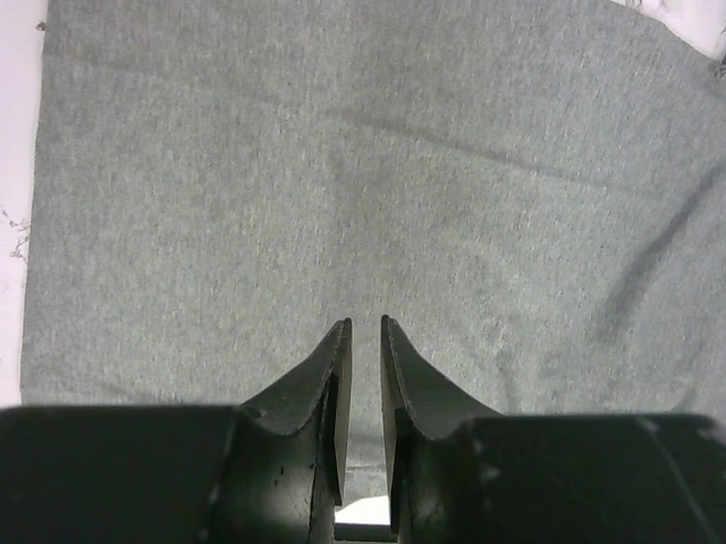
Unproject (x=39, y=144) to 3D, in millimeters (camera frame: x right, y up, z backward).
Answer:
(-191, 75, -254)

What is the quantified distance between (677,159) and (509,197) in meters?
0.13

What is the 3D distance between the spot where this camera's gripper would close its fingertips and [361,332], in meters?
0.17

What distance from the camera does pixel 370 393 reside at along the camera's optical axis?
34.0 cm

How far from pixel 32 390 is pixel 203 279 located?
13.9 centimetres

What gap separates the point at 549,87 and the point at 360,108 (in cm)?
12.8

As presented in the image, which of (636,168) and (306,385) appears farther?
(636,168)

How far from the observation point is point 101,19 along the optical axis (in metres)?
0.24

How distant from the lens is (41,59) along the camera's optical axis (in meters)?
0.24

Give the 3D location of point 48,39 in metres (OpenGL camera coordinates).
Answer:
(-0.175, 0.128, -0.240)

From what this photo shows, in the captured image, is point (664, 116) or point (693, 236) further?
point (693, 236)

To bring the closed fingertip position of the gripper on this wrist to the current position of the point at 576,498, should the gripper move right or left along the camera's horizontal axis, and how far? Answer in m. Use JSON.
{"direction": "right", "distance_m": 0.016}

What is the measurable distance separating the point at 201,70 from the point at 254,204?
8.3 centimetres

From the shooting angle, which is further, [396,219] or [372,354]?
[372,354]

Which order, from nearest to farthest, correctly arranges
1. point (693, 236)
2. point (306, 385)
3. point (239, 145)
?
1. point (306, 385)
2. point (239, 145)
3. point (693, 236)

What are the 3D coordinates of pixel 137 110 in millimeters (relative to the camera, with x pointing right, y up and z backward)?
(-136, 96, -258)

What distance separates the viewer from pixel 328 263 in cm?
30.4

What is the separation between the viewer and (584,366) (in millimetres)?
363

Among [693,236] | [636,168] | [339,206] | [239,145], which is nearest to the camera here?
[239,145]

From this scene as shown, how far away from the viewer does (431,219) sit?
1.004 ft

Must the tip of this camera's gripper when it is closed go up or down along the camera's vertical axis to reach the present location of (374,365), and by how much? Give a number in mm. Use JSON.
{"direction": "down", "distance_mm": 50}

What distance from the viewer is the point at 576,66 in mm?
291

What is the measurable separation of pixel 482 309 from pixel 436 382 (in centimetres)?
24.9

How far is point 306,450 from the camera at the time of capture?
0.167ft

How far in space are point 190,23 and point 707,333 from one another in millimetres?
455

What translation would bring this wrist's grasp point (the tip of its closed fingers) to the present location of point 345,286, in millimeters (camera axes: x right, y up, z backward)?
(-15, 10, -161)

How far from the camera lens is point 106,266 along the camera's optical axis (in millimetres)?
280
